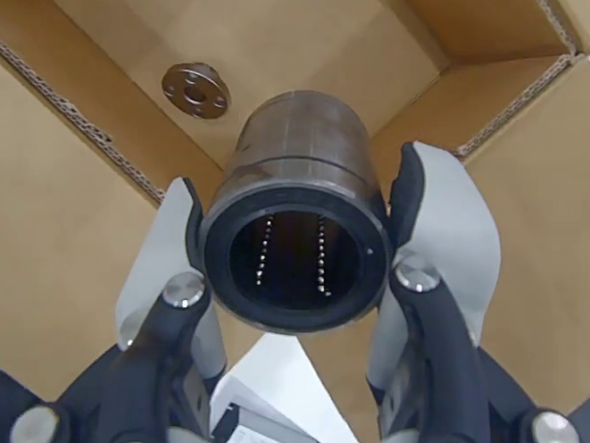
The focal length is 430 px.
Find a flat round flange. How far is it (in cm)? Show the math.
Pixel: (195, 88)
Edge pixels: (168, 70), (227, 109)
Apparent span = √((227 − 168)² + (109 − 70)²) = 71 px
Real span ≈ 5.4 cm
Distance = focal length × real span / apparent span = 430 × 5.4 / 71 = 32.7 cm
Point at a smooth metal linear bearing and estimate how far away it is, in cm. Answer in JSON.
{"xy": [295, 142], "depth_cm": 11.2}
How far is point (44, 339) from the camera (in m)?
0.223
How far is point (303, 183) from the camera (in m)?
0.096
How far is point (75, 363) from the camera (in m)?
0.229
